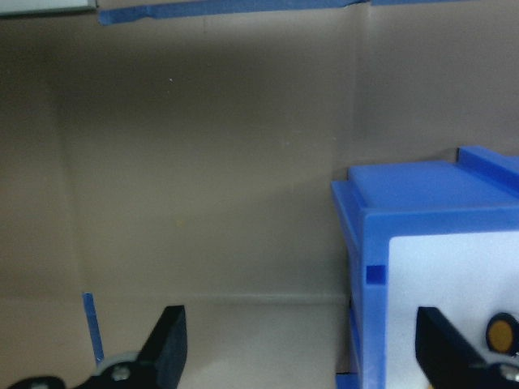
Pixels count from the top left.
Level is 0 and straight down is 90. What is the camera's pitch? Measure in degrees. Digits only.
73

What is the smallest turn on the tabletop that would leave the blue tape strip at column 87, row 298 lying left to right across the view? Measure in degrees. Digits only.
87

